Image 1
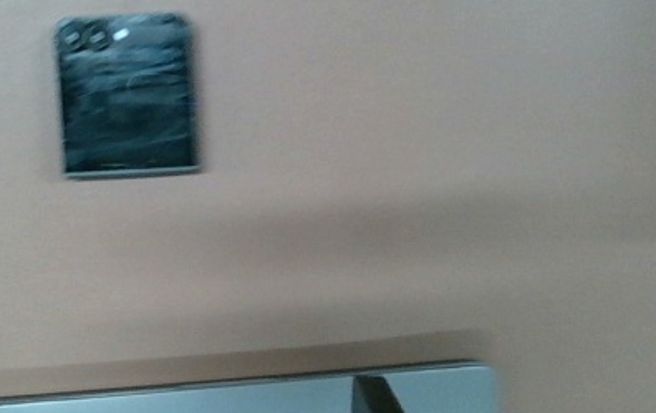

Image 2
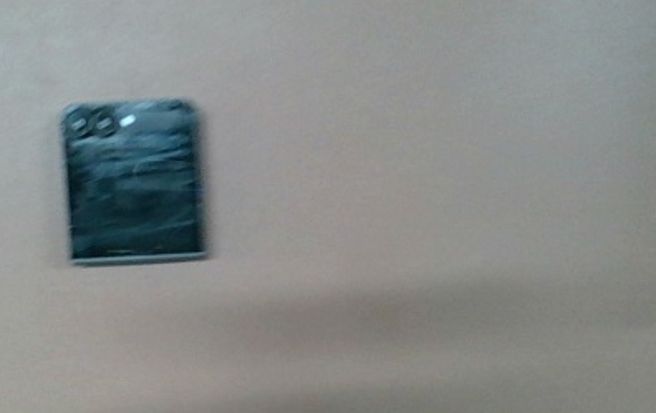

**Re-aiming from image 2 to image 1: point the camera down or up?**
down

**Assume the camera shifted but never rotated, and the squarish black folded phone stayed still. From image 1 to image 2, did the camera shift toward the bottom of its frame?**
no

